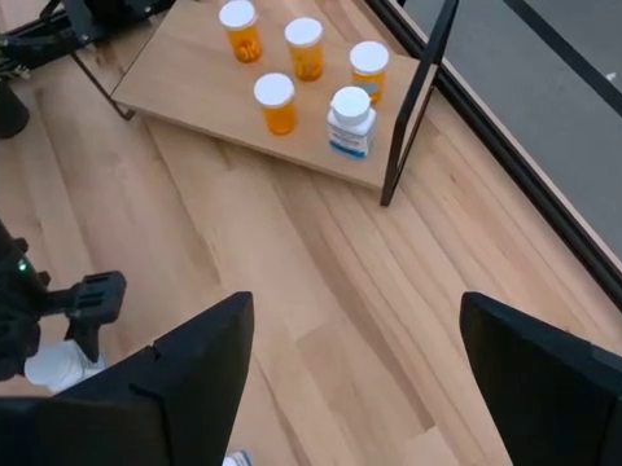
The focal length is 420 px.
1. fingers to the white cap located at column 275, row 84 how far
42.2cm
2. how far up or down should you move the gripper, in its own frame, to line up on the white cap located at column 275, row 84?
Up by 4.7cm
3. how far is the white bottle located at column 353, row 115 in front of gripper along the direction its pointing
35.9cm
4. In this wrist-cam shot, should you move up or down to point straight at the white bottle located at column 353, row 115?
Up
